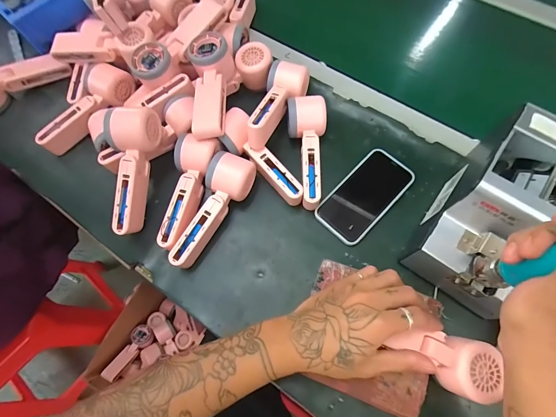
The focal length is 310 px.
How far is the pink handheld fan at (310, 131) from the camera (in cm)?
44.4
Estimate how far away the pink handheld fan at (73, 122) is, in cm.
47.4
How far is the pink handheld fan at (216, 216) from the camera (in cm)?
42.0
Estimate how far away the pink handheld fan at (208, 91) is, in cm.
44.9
